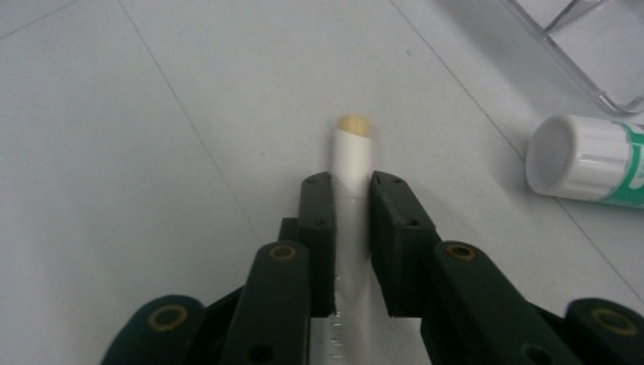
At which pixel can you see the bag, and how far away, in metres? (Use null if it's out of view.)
null
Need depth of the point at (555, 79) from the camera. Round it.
0.12 metres
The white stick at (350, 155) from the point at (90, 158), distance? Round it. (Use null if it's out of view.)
0.09 metres
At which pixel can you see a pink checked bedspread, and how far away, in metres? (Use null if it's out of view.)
null
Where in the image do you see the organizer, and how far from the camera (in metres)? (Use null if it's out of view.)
(593, 69), 0.12 metres
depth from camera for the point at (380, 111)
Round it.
0.12 metres
